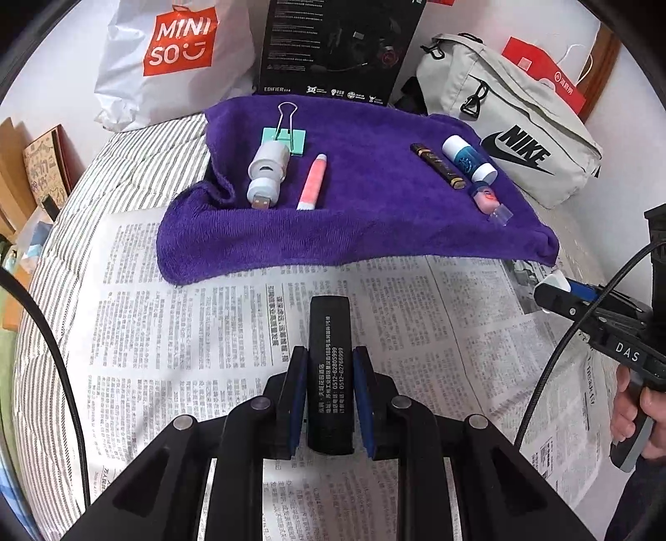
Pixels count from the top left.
Prompt: How much further from the lens than the purple towel seen at 366,217 is the dark brown tube seen at 437,166?
a: 4in b: 2in
Response: a

Prompt: What's farther from the viewpoint: the pink tube seen at 312,183 or the black rectangular box seen at 329,354?
a: the pink tube b: the black rectangular box
Response: a

Prompt: Compare the depth of the spot at pixel 374,452 and the green binder clip seen at 287,135; which is closer to the camera?
a: the green binder clip seen at 287,135 b: the spot at pixel 374,452
Response: b

Prompt: Please report the distance between the lens and the small pink jar seen at 485,197.
a: 14in b: 9in c: 6in
Response: b

Prompt: The spot at pixel 344,500 — depth?
a: 4in b: 8in
Response: a

Prompt: Between the purple towel seen at 366,217 and the blue-and-white bottle seen at 468,159, what's the distance?
a: 2in b: 4in c: 1in d: 8in
Response: d

Prompt: Is the spot at pixel 176,131 further back in the scene than the spot at pixel 155,428?
a: No b: Yes
Response: b

